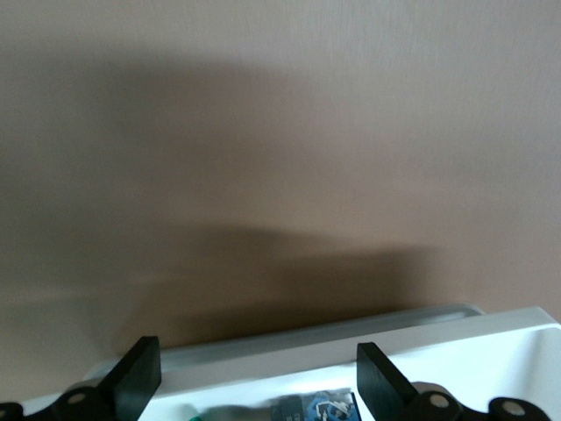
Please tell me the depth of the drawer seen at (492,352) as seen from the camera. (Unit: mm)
around 192 millimeters

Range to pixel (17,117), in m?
around 0.173 meters

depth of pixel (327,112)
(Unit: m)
around 0.181 meters

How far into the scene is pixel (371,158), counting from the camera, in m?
around 0.194 meters

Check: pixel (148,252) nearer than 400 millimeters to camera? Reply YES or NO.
YES

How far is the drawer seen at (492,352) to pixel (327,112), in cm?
around 16.4 centimeters

